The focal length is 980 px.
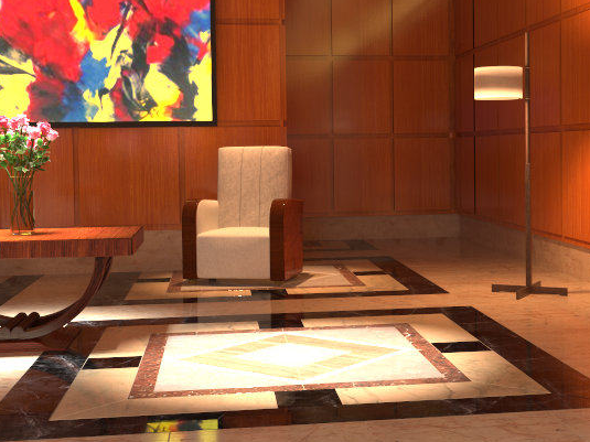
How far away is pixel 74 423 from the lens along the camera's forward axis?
3.48m

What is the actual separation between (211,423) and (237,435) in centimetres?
18

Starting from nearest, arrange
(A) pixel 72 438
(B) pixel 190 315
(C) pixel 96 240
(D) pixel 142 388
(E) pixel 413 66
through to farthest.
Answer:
1. (A) pixel 72 438
2. (D) pixel 142 388
3. (C) pixel 96 240
4. (B) pixel 190 315
5. (E) pixel 413 66

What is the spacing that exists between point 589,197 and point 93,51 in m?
3.85

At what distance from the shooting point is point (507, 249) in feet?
27.8

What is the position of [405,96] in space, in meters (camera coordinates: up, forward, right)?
(1.29, 10.00, 1.14)

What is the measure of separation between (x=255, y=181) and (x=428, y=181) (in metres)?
3.35

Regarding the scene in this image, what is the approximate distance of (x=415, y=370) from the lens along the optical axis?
412 cm

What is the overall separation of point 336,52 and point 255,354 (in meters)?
5.89

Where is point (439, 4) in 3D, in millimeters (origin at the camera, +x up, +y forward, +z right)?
(2238, 9963, 1493)

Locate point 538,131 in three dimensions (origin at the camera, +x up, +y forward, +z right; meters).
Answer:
(0.69, 7.46, 1.89)

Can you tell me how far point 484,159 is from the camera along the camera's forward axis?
896 centimetres

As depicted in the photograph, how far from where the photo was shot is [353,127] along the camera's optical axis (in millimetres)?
9983

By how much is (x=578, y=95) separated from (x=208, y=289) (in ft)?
9.34

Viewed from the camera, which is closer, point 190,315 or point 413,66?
point 190,315

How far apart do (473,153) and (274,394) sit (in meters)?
5.97

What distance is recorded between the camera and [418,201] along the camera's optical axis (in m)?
10.1

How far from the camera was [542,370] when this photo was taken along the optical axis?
4.05 metres

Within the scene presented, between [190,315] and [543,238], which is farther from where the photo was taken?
[543,238]

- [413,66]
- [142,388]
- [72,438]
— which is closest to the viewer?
[72,438]

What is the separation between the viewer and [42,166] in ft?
25.0

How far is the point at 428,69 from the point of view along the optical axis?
10003 millimetres

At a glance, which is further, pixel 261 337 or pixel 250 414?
pixel 261 337
